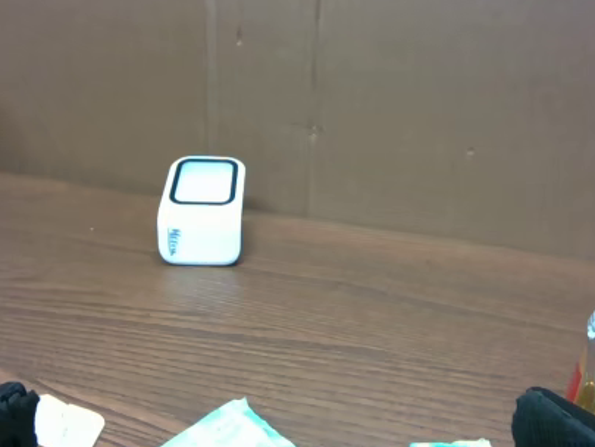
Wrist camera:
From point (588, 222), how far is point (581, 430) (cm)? 56.8
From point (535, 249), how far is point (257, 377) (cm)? 40.2
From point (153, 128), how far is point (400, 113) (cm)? 34.5
